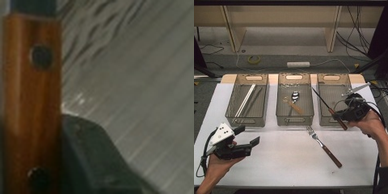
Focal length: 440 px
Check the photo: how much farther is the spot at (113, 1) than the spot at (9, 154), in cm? About 12.3 cm
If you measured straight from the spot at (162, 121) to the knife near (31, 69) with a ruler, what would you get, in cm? About 16.0 cm
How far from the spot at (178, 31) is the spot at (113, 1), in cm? About 6.1 cm
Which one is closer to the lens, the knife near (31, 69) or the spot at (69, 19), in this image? The knife near (31, 69)
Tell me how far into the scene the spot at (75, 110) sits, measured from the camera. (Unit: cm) About 23.1 cm
